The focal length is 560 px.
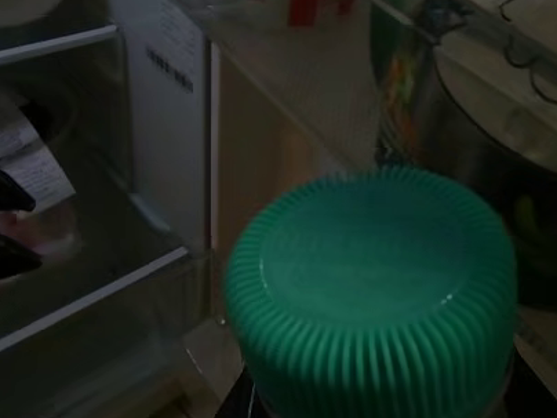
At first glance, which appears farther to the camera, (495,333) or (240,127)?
(240,127)

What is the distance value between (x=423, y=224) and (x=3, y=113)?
546 millimetres

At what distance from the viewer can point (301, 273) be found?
6.3cm

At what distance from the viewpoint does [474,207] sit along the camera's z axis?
66 mm

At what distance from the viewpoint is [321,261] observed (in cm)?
6.3

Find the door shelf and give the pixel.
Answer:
[545,88]

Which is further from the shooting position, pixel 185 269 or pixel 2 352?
pixel 185 269

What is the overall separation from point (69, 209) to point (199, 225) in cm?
12.2

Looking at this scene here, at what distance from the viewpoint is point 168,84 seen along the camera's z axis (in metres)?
0.47

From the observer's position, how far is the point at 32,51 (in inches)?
17.37

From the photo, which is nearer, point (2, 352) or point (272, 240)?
point (272, 240)

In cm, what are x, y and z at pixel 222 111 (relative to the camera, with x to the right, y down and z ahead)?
(-4.3, -7.7, 44.5)

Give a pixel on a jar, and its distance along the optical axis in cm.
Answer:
(368,338), 5.5 cm

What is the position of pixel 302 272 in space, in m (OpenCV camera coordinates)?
(0.003, 0.007, 0.063)

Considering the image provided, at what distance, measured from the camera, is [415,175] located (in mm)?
72

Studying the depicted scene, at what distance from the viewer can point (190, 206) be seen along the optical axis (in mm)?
559

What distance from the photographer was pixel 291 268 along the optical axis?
0.209 ft

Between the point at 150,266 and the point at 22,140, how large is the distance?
159mm

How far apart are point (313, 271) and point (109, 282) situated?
1.891 feet
